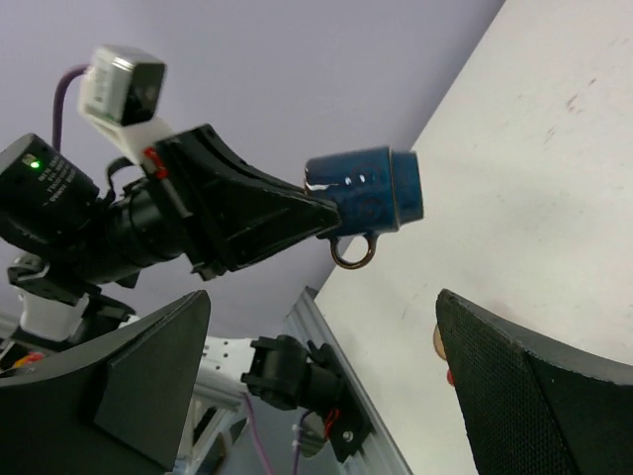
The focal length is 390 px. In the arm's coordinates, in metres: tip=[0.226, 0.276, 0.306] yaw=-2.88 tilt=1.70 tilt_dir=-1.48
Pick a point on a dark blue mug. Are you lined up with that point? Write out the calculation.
Dark blue mug: at (374, 187)
Spot straight below the gripper: right of the image
Error right in the image ≈ 0.000 m
Error up in the image ≈ 0.123 m
Image right, in the arm's axes = (cos(yaw), sin(yaw)) = (cos(-2.88), sin(-2.88)) = (-0.966, -0.259)
Image up, in the arm's axes = (-sin(yaw), cos(yaw)) = (0.259, -0.966)
Move = error right × image right + error up × image up = 0.000 × (-0.966, -0.259) + 0.123 × (0.259, -0.966) = (0.032, -0.119) m
Target = tip + move = (0.226, 0.276) + (0.032, -0.119) = (0.258, 0.157) m
Distance to move = √(0.032² + (-0.119)²) = 0.123 m
Lined up (within 0.02 m)? 0.123 ≥ 0.02, so no
